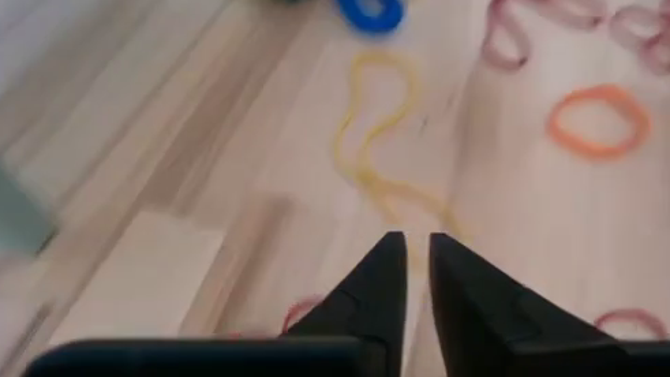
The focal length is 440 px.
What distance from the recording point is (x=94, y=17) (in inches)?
10.58

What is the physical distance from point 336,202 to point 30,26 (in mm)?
202

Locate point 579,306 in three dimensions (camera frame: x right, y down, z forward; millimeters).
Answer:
(113, 55, 195)

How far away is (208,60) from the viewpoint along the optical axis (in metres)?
0.257

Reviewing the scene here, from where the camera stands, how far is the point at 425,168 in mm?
228

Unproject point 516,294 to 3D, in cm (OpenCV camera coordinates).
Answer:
(3.0, 1.7, 7.0)

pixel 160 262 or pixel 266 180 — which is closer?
pixel 160 262

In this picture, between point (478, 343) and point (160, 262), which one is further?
point (160, 262)

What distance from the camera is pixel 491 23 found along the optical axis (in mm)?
291

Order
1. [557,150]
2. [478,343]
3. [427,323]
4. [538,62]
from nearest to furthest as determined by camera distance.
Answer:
1. [478,343]
2. [427,323]
3. [557,150]
4. [538,62]

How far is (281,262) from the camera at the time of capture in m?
0.199

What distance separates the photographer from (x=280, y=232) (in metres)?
0.206

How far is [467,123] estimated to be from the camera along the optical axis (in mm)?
245

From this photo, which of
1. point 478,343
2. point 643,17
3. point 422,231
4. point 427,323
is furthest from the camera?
point 643,17

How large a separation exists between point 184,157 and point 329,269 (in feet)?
0.297

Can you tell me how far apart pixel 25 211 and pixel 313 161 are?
0.389 ft

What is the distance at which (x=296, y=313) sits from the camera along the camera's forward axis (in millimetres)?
188

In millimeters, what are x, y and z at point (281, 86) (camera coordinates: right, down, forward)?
(-29, -57, 251)

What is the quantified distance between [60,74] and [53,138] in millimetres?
42

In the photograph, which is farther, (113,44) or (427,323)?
(113,44)

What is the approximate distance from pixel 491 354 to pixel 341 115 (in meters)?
0.193

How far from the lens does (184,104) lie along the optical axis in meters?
0.240

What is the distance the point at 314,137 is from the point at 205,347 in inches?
7.90
